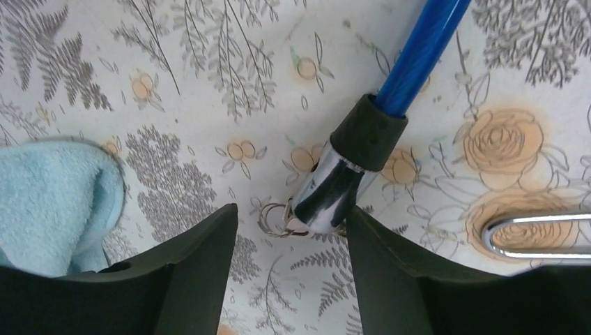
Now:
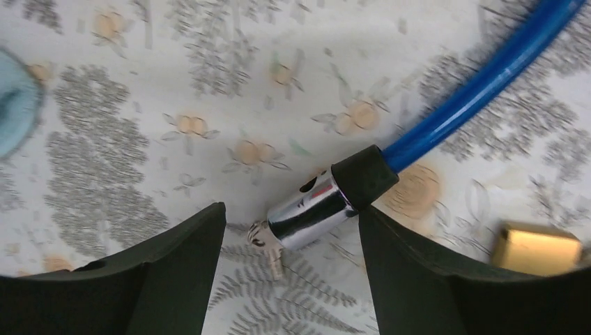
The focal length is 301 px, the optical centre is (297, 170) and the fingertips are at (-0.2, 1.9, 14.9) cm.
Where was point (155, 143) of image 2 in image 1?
[217, 177]
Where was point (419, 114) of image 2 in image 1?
[485, 49]
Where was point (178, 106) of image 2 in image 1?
[223, 137]
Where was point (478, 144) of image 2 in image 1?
[581, 54]
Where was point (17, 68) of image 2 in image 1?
[96, 151]
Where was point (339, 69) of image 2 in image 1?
[365, 37]
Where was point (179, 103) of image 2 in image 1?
[223, 134]
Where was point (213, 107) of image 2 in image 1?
[254, 126]
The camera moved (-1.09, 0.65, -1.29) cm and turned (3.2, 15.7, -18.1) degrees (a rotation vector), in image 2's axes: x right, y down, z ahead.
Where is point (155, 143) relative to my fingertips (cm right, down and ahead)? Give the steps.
In image 1: (217, 177)
Lens distortion: small
Corrected for the turn = (217, 177) rotated by (-3.2, -15.7, 18.1) degrees = (120, 153)
Shift in x = 120 - 155 = -35 px
Pixels from centre = 120 - 297 = -177 px
Depth = (focal length · move right - pixels from centre · move ahead) / shift = (301 · (-1.09) - (-177) · (-1.29)) / (-35) = (-328.09 - 228.33) / (-35) = -556.42 / (-35) = 15.9 cm
Right of the camera = (x - centre x) · depth / focal length = (155 - 297) · 15.9 / 301 = -7.5 cm
Down from the camera = (y - centre y) · depth / focal length = (143 - 170) · 15.9 / 301 = -1.4 cm
Offset = (right, down, depth) - fingertips = (-7.5, -1.4, 15.9) - (-0.2, 1.9, 14.9) = (-7.3, -3.3, 1.0) cm
Between the fingers? no
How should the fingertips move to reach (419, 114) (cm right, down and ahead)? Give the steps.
In image 1: (485, 49)
Lens distortion: small
Corrected for the turn = (485, 49) rotated by (-3.2, -15.7, 18.1) degrees = (405, 125)
Shift in x = 405 - 419 = -14 px
Pixels from centre = 405 - 297 = 108 px
Depth = (focal length · move right - pixels from centre · move ahead) / shift = (301 · (-1.09) - 108 · (-1.29)) / (-14) = (-328.09 - (-139.32)) / (-14) = -188.77 / (-14) = 13.5 cm
Right of the camera ≈ 5.6 cm
Down from the camera ≈ -2.6 cm
Offset = (right, down, depth) - fingertips = (5.6, -2.6, 13.5) - (-0.2, 1.9, 14.9) = (5.8, -4.5, -1.4) cm
Between the fingers? no
